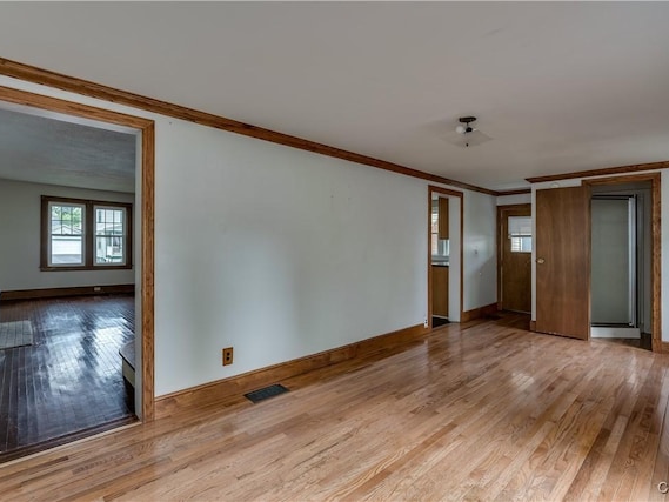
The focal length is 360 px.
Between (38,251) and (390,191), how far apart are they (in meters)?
7.64

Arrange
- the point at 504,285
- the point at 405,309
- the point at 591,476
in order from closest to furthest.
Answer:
1. the point at 591,476
2. the point at 405,309
3. the point at 504,285

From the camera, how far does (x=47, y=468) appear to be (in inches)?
78.1

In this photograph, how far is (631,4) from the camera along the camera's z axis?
4.94 ft

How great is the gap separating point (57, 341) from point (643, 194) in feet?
26.4

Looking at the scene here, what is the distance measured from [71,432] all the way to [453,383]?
116 inches

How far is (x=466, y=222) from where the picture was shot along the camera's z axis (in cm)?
590

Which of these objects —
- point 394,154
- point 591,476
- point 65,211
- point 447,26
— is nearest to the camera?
point 447,26

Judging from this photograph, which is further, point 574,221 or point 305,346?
point 574,221

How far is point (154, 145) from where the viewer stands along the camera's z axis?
2.56 m

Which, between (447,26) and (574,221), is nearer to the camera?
(447,26)

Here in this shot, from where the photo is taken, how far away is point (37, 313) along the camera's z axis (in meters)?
6.10

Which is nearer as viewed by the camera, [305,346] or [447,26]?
[447,26]

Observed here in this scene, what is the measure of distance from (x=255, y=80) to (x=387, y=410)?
8.12 feet

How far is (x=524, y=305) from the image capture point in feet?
21.3

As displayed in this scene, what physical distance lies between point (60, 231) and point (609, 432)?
9.77m

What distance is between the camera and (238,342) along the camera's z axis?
304cm

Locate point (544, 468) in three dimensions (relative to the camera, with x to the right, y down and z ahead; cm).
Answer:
(118, 122, 205)

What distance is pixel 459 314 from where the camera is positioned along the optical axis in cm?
575

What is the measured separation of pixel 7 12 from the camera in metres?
1.55

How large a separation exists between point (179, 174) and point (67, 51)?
3.18 feet

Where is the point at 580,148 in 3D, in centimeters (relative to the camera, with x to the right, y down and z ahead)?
(249, -104, 370)

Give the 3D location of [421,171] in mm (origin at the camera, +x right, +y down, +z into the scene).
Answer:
(1165, -1072, 4862)
